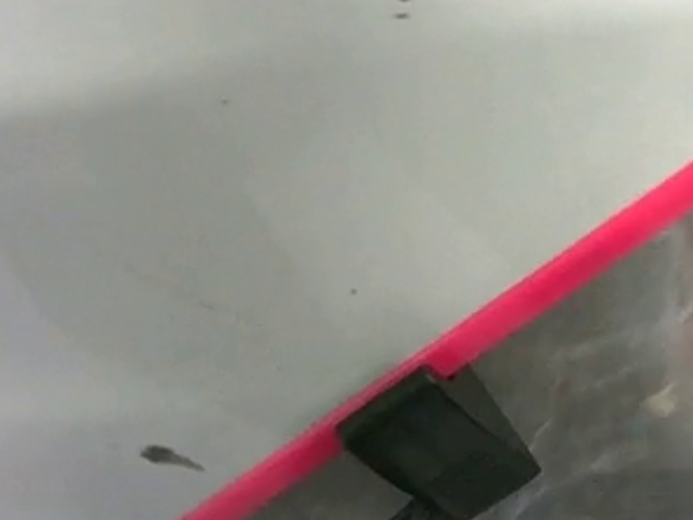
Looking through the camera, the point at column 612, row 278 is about 5.5 in away.
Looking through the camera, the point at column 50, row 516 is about 6.6 in away.
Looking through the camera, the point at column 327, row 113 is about 5.6 in away.
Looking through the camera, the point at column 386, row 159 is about 5.6 in away.
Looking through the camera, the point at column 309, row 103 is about 5.6 in away.
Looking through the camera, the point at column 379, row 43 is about 5.5 in away.
